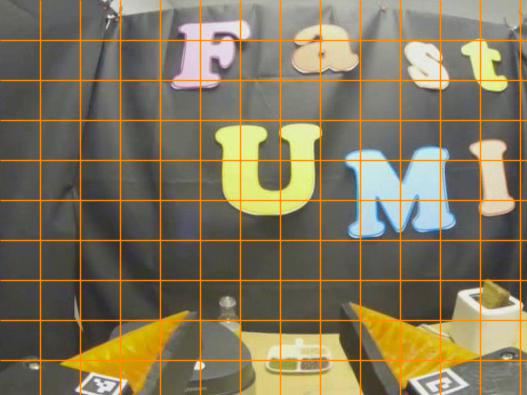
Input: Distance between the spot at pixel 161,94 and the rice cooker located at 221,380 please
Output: 1095 millimeters or so.
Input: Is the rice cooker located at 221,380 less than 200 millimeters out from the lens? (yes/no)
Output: no
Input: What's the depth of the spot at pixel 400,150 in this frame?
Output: Roughly 984 millimeters.
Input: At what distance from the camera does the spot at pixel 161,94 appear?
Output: That's 1117 millimeters.
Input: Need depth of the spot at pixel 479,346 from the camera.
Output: Roughly 586 millimeters from the viewpoint.
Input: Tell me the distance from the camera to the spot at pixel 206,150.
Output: Somewhere near 1062 millimeters.
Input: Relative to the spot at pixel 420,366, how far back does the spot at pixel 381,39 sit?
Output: 949 millimeters, approximately.
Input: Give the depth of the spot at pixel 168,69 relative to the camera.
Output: Its depth is about 1131 millimeters.
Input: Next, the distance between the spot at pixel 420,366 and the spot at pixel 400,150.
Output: Somewhere around 1007 millimeters.
